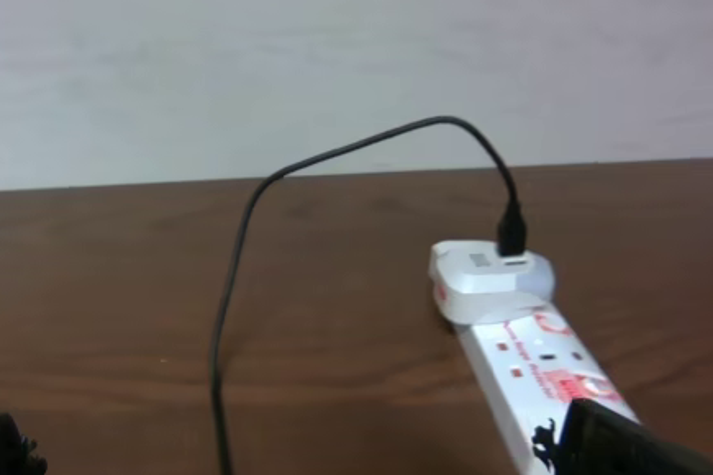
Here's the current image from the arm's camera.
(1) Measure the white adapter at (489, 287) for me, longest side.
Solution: About 72 millimeters
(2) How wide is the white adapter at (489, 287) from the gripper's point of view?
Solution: About 52 millimeters
